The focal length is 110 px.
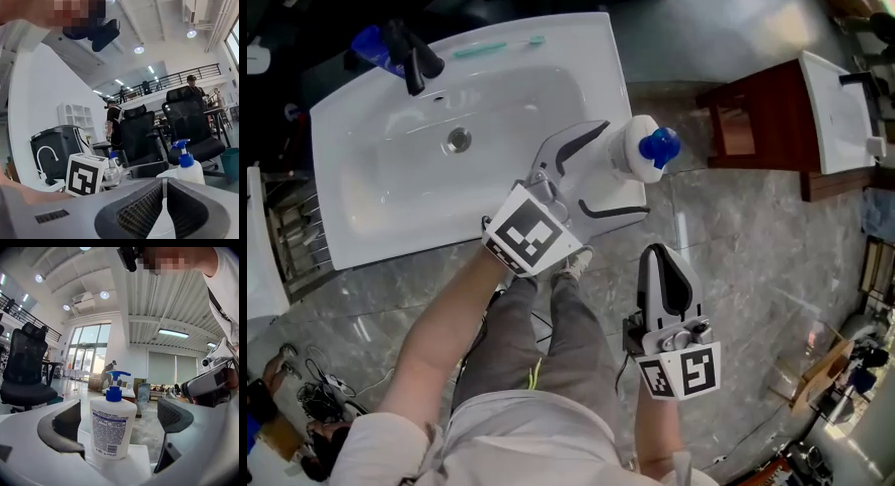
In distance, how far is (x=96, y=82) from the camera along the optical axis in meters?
8.079

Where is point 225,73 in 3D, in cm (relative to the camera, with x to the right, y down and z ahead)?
(569.2, -294.6, 390.1)

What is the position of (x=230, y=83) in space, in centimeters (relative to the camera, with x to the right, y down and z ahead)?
(578.2, -220.2, 361.2)

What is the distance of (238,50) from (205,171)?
635.3cm

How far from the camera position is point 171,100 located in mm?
1254

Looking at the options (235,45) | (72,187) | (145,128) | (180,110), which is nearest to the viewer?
(72,187)

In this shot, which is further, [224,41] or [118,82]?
[118,82]

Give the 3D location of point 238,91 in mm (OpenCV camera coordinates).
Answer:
(5683, -1651, 3072)

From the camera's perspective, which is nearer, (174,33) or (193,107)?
(193,107)

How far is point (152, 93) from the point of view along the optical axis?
21.156 ft

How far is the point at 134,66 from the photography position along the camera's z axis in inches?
266.75

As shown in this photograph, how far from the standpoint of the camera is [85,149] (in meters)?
1.717

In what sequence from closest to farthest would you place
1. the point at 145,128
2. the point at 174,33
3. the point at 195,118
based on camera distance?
1. the point at 195,118
2. the point at 145,128
3. the point at 174,33

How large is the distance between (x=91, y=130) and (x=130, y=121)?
2.326 m

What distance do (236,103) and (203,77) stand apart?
8.321 feet

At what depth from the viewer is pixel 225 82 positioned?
13.300 feet

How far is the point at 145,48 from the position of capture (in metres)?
6.326

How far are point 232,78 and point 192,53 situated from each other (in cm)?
297.3

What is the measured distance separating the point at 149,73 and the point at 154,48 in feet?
5.522

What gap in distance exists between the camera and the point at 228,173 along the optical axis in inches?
23.16

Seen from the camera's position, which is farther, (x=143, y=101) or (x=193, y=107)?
(x=143, y=101)

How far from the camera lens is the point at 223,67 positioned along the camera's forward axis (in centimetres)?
389.4

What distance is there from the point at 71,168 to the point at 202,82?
22.613 feet
